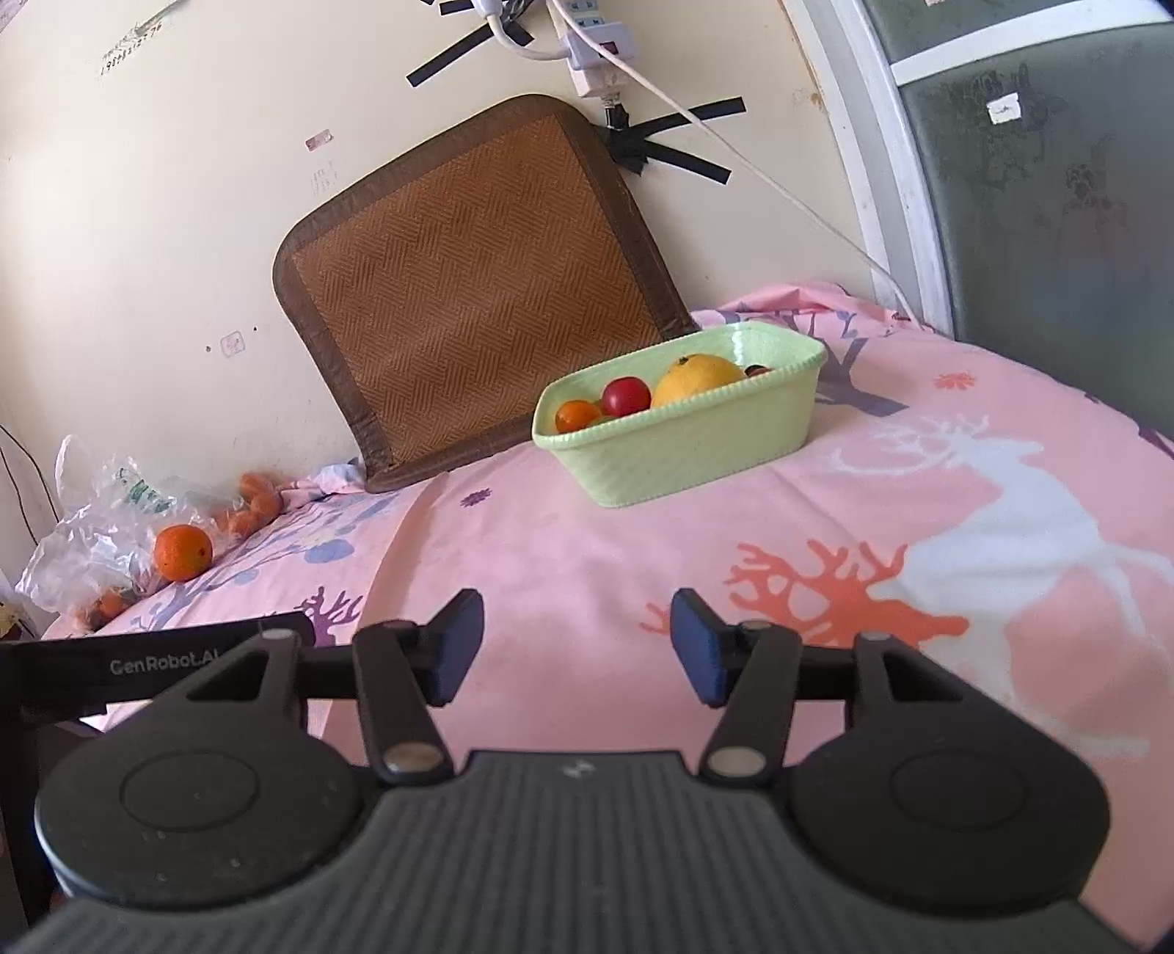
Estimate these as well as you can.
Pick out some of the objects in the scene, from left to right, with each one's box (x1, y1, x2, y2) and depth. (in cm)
- orange fruit: [154, 524, 214, 583]; 46.1 cm
- orange fruit: [227, 509, 262, 539]; 55.2 cm
- orange fruit: [238, 473, 275, 502]; 58.9 cm
- orange fruit: [249, 492, 282, 526]; 58.5 cm
- brown woven seat cushion: [274, 96, 692, 491]; 52.3 cm
- light green plastic basket: [533, 321, 826, 507]; 27.8 cm
- white power strip: [547, 0, 630, 99]; 44.0 cm
- orange fruit: [555, 400, 602, 434]; 33.9 cm
- red fruit: [599, 376, 652, 418]; 32.1 cm
- yellow fruit: [651, 354, 745, 408]; 29.3 cm

